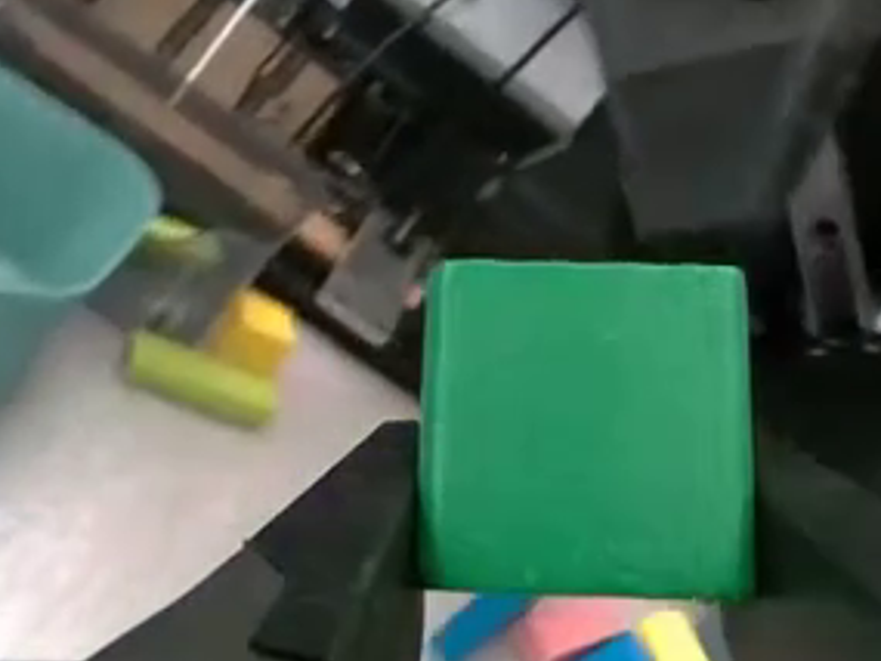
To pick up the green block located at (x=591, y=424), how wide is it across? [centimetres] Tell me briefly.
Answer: I'd put it at 2.7 cm.
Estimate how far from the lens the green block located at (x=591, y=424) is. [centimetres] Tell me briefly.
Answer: Depth: 8.1 cm.
